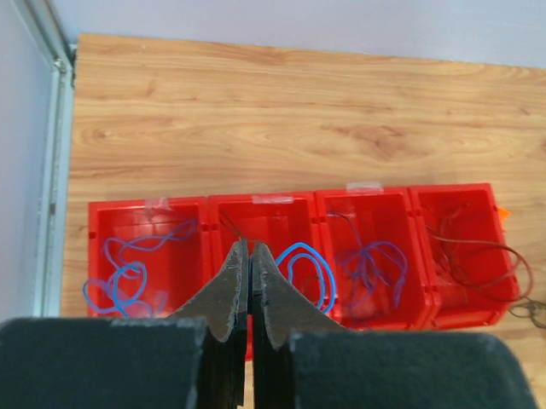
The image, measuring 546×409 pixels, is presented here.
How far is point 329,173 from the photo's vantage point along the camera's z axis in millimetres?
523

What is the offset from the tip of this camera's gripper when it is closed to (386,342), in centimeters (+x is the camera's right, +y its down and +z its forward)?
(2.0, -0.6, -11.5)

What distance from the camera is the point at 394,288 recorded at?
47.1 cm

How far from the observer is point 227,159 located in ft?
1.619

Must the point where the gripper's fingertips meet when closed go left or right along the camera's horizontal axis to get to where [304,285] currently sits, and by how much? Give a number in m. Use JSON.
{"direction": "right", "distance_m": 0.045}

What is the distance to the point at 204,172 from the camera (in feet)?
1.579

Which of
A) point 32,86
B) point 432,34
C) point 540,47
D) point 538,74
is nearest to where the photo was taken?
point 32,86

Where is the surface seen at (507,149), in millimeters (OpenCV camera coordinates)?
(376, -88, 609)

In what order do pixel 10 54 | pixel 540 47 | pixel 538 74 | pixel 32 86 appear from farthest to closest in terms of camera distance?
pixel 538 74
pixel 540 47
pixel 32 86
pixel 10 54

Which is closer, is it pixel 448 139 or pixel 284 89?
pixel 284 89

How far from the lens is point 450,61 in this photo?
2.070 feet

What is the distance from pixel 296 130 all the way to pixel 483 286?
12.69 inches

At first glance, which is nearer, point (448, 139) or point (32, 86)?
point (32, 86)

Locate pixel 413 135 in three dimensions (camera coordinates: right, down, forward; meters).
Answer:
(0.213, -0.106, 0.574)

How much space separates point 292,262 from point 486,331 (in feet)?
0.979

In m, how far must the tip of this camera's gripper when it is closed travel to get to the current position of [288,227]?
0.332

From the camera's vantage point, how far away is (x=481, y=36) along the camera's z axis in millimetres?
582

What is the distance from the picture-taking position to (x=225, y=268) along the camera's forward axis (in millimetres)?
111

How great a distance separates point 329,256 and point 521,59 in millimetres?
532

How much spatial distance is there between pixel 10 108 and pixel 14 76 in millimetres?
41

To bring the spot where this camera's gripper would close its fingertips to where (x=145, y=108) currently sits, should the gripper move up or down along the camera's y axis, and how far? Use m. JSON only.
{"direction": "up", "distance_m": 0.147}

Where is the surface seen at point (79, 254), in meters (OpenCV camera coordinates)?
(-0.227, 0.059, 0.419)

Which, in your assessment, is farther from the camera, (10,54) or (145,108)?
(145,108)

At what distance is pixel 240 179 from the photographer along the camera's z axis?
490mm

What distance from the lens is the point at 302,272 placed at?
0.431 metres

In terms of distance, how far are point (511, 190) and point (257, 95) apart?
420 millimetres
